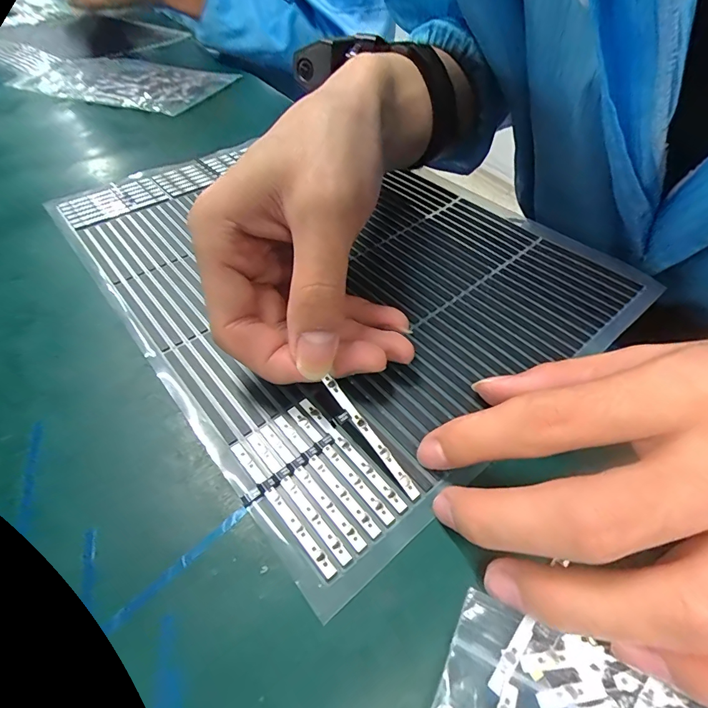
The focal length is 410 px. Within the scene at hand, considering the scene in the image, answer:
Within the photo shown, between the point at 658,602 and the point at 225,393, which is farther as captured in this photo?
the point at 225,393

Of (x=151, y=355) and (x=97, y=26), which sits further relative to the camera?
(x=97, y=26)

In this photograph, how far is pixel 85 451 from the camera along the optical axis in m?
0.160

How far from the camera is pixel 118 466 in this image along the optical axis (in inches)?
6.11

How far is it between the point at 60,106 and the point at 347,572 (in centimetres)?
47.3

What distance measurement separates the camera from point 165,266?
0.232 meters

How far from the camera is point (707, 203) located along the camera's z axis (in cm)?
17.7

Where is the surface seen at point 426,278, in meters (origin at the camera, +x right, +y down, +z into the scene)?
(0.041, -0.042, 0.228)

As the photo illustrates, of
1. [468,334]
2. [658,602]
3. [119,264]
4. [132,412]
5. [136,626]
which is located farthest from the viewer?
[119,264]

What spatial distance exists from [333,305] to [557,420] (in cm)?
8.4

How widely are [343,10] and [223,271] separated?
48.0 cm

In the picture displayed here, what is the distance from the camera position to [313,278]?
149 millimetres

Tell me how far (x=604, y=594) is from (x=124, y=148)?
421 mm

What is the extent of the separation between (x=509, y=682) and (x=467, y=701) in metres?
0.012

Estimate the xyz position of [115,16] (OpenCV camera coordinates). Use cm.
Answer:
(-30.9, -43.8, 52.7)

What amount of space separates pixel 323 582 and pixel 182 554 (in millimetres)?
48

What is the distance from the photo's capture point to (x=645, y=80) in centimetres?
16.7

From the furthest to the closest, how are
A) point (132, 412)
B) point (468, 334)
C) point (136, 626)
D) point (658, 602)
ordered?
1. point (468, 334)
2. point (132, 412)
3. point (136, 626)
4. point (658, 602)

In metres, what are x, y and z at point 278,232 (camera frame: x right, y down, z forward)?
(-0.031, -0.049, 0.163)

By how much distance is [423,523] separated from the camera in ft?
0.468

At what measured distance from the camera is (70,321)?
0.205 m

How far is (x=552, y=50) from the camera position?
195 millimetres
